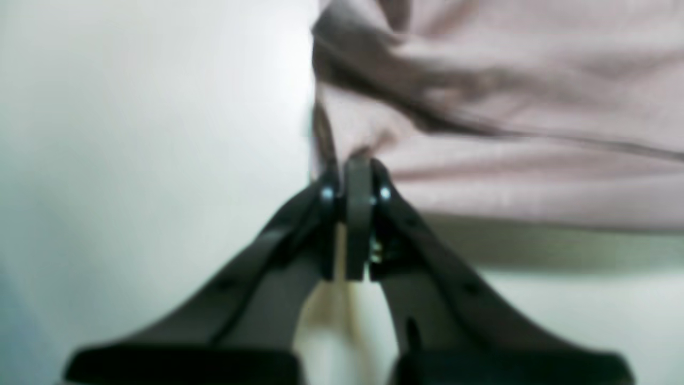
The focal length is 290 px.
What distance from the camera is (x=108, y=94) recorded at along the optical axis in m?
0.15

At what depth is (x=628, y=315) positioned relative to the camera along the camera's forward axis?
183 millimetres

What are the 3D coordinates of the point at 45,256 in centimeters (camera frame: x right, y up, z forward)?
(-15.9, -3.2, 15.0)

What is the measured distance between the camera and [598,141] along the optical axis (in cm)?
16.3

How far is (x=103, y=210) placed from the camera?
154 mm

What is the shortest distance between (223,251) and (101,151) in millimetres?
84

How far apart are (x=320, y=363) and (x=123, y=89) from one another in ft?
0.61

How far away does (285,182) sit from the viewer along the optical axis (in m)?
0.16

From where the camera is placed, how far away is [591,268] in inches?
7.10

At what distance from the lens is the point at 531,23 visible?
0.540ft

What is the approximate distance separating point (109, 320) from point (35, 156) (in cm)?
9.5

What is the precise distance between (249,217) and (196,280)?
0.04 meters

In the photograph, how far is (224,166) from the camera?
6.34 inches

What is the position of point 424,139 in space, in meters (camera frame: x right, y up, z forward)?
(0.041, 0.030, 0.155)

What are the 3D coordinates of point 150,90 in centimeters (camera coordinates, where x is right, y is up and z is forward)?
(-10.8, 5.8, 15.8)

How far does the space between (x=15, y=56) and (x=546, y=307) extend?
1.093ft

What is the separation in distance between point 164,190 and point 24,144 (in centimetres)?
7.6

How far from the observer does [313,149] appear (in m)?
0.17
